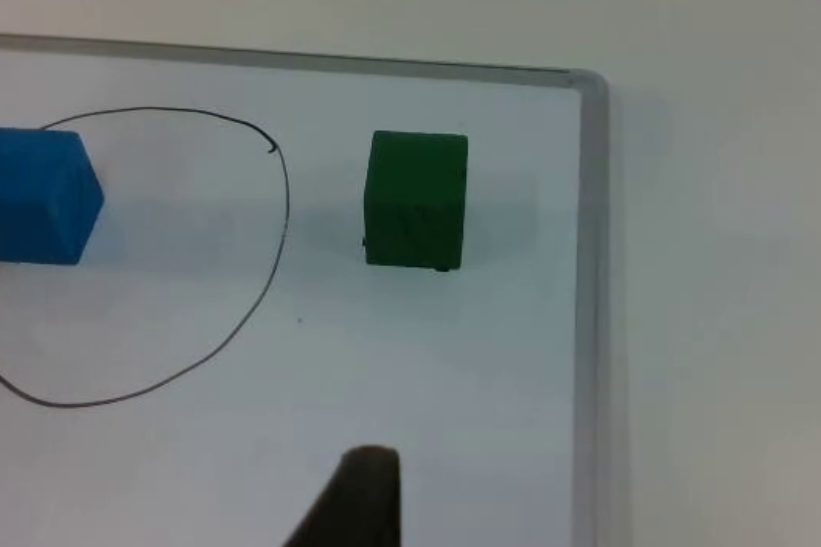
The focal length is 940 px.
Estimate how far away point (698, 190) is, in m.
0.527
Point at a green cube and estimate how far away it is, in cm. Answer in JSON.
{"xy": [417, 171], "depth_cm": 45.8}
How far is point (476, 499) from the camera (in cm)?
40.1
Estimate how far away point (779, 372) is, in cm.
44.7
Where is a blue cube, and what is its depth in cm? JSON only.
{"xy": [27, 198], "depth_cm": 45.0}
